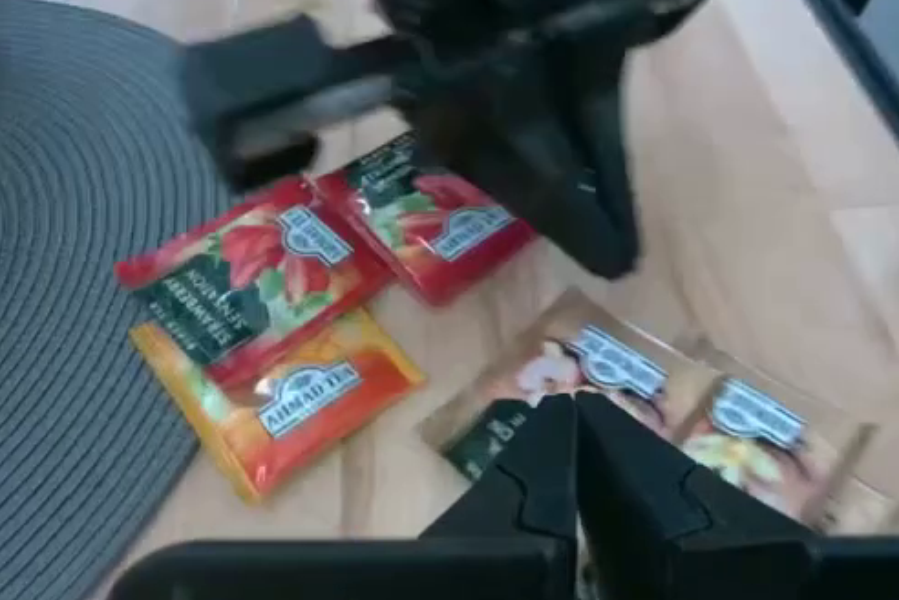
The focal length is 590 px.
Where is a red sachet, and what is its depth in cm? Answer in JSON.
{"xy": [236, 269], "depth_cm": 20.7}
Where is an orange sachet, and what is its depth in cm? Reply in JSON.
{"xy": [280, 399], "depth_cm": 18.6}
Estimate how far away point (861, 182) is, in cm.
23.8
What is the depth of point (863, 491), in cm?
16.8
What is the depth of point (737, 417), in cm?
17.3
